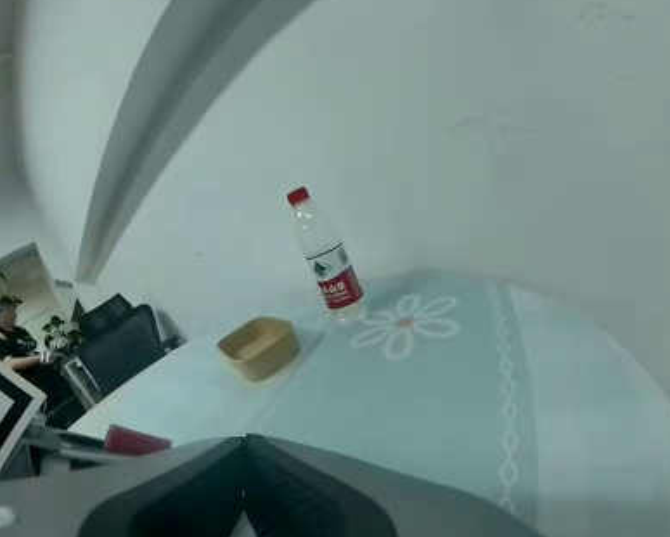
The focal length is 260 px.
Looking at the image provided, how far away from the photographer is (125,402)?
419 millimetres

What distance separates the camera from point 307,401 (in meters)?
0.284

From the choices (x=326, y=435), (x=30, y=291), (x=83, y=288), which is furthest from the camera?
(x=30, y=291)

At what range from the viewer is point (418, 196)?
54.3 centimetres

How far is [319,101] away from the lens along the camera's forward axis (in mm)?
537

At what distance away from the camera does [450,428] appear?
0.634 feet

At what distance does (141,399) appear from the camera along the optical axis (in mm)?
416

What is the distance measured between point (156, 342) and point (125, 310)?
11.57 inches

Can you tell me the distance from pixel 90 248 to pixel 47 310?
307.9 centimetres

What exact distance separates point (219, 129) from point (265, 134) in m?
0.165

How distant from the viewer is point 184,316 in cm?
123.7

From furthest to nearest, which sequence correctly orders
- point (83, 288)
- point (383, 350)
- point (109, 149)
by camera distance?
point (83, 288), point (109, 149), point (383, 350)

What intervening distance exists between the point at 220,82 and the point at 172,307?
116.9 cm

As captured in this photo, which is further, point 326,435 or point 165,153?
point 165,153

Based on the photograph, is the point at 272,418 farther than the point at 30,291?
No

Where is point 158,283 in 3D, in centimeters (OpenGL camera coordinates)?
(-96.8, -5.4, -123.2)

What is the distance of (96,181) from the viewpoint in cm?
79.9

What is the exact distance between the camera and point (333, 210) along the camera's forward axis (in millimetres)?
633

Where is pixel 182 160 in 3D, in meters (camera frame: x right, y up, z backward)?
(-0.481, 0.387, -0.764)

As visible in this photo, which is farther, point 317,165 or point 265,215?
point 265,215

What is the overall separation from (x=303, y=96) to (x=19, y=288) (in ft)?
16.938

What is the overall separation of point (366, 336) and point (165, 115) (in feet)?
2.990

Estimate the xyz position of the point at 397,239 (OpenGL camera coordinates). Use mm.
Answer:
(135, 62, -598)
